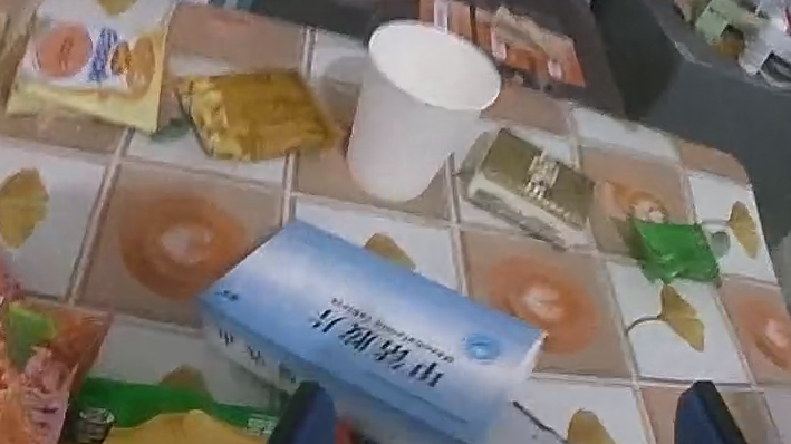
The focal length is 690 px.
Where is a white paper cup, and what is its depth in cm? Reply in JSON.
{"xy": [387, 148], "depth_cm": 36.1}
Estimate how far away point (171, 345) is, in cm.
27.1
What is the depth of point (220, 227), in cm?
32.4
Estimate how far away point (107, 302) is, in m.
0.27
